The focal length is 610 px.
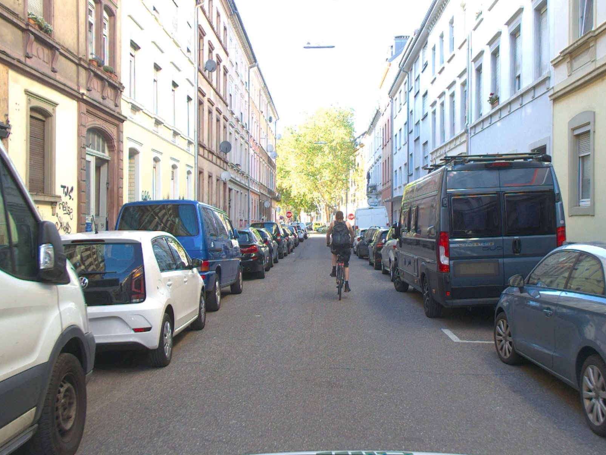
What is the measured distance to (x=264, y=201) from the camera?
211 feet

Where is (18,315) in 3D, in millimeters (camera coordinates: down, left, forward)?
(464, 1574, 3475)

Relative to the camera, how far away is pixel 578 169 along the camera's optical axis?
13981 mm

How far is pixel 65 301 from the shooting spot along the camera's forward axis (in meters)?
4.21

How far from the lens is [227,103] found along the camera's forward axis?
38.9 meters

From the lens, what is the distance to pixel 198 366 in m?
6.84

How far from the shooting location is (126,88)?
19.1 m

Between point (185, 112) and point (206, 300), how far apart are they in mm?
19004

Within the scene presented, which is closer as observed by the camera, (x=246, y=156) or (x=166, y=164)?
(x=166, y=164)

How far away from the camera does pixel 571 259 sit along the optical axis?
560cm

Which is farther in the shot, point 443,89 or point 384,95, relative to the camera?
point 384,95

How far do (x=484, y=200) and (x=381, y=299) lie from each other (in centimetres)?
405

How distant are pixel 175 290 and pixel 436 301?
15.7 feet

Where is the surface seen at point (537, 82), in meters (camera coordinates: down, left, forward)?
(-3.74, -6.34, 16.27)

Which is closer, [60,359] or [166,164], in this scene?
[60,359]

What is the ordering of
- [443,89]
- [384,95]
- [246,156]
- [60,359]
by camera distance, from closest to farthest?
[60,359] < [443,89] < [246,156] < [384,95]

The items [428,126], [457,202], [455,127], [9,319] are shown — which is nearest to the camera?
[9,319]

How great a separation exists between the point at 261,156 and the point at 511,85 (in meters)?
43.0

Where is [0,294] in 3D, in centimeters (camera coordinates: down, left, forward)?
(33, 157, 327)

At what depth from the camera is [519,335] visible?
263 inches

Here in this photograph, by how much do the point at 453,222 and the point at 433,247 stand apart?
490 millimetres

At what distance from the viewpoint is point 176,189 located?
25896 millimetres

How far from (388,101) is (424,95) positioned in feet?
61.6
